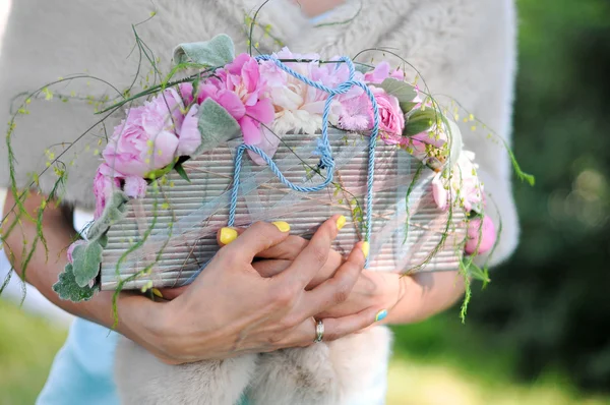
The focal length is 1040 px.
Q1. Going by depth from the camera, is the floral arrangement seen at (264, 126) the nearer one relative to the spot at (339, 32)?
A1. yes

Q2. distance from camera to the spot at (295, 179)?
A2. Estimated at 78.9 cm.

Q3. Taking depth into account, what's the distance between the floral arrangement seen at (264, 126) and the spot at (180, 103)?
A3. It comes to 6.4 cm.

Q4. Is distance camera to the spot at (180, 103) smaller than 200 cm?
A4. yes

